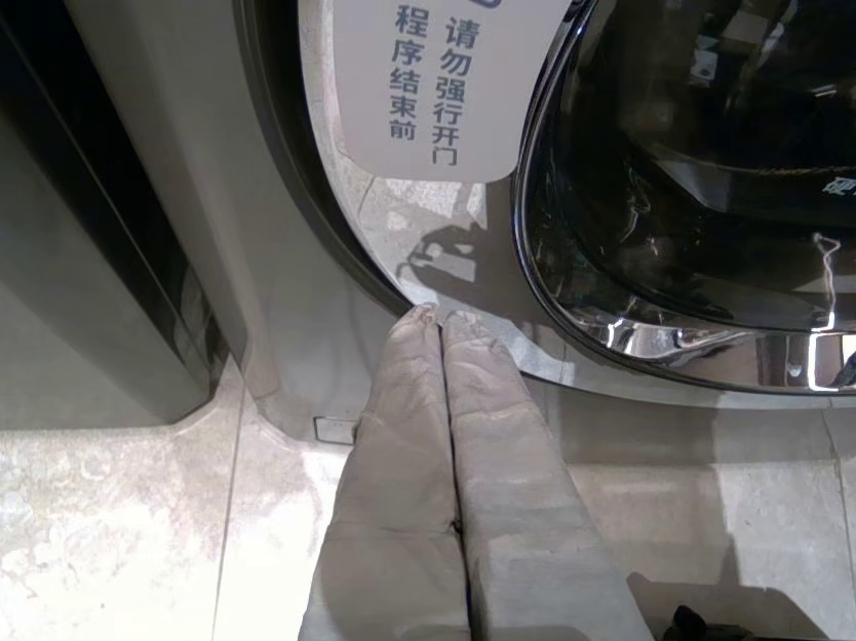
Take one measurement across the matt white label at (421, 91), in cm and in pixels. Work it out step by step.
Physical size ~ 5.2 cm
Opposite edges: (336, 91), (532, 91)
Size in pixels = 532 - 336 = 196 px
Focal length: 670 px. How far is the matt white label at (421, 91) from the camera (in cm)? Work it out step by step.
Distance from the camera = focal length * physical size / size in pixels = 670 * 5.2 / 196 = 17.8 cm
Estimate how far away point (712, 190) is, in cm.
24.5
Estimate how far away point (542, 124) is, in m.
0.184
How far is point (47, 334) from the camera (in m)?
0.423
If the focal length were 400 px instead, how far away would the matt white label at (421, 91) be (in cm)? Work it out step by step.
Distance from the camera = focal length * physical size / size in pixels = 400 * 5.2 / 196 = 10.6 cm
